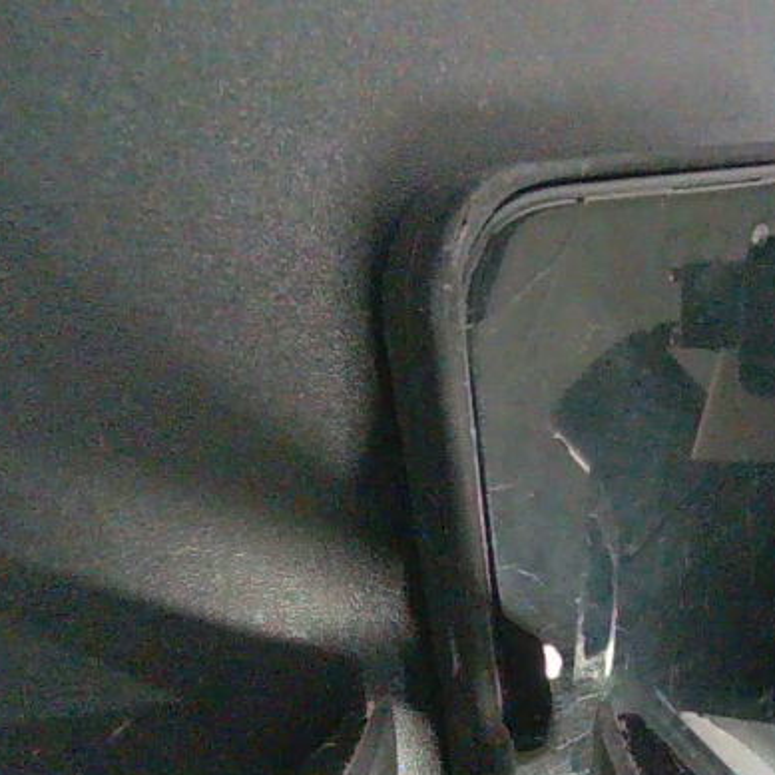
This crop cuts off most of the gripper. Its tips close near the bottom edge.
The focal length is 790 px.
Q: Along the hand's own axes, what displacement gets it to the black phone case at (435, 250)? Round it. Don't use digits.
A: One centimetre to the left, six centimetres up, one centimetre forward.
